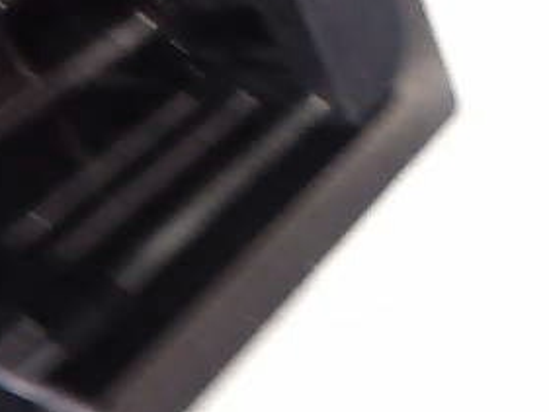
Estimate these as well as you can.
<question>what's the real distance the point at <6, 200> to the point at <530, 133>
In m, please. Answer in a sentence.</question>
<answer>I get 0.196 m.</answer>
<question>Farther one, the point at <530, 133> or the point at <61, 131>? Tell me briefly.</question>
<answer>Farther: the point at <530, 133></answer>
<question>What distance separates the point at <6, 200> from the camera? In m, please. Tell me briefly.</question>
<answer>Somewhere near 0.268 m.</answer>
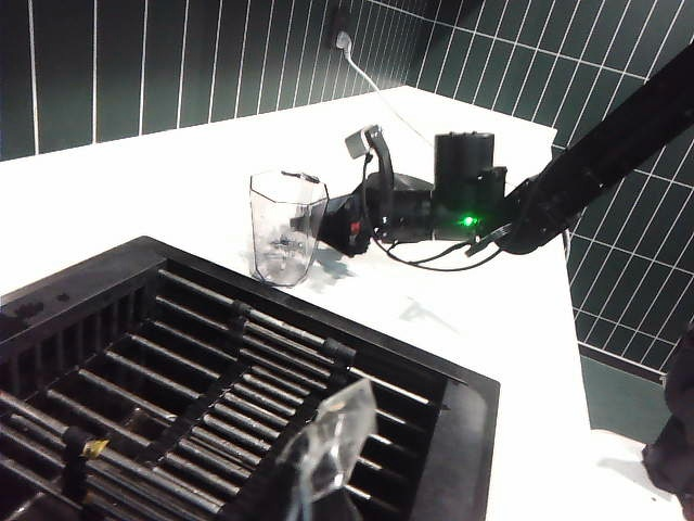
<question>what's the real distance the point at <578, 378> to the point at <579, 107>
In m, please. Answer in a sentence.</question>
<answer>I get 1.513 m.</answer>
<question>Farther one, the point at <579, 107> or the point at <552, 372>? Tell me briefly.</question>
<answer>Farther: the point at <579, 107></answer>
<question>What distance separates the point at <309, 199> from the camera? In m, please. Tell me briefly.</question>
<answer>Somewhere near 0.519 m.</answer>
